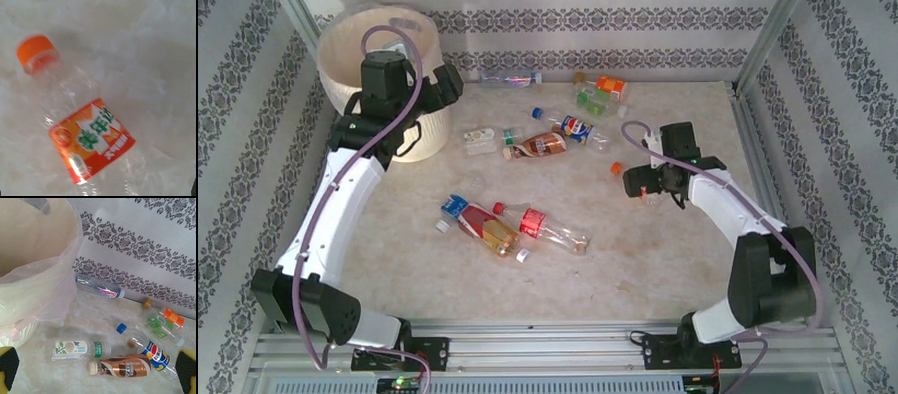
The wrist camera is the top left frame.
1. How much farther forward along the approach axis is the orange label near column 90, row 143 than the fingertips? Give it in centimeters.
3.7 centimeters ahead.
